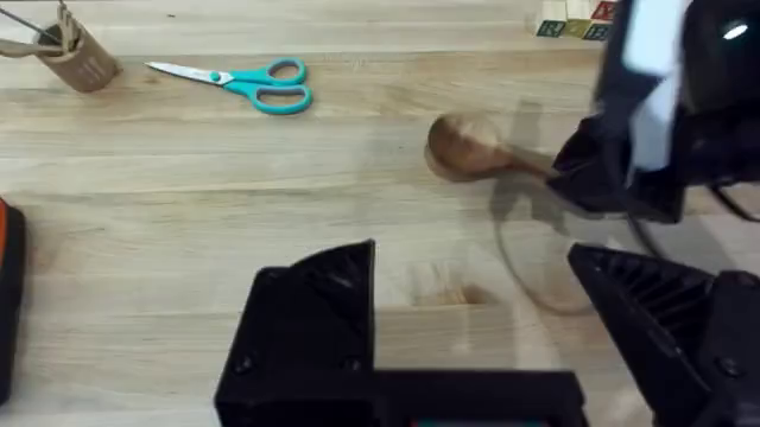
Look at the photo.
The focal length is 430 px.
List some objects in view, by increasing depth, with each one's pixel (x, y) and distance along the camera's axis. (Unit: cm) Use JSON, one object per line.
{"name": "wooden utensil", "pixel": [460, 147], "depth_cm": 46.3}
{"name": "wooden utensil", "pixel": [68, 26], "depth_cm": 46.5}
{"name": "brown cup", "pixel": [89, 68], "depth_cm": 50.0}
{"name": "teal scissors", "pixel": [252, 83], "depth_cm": 52.4}
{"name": "wooden letter block", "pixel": [597, 31], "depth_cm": 55.0}

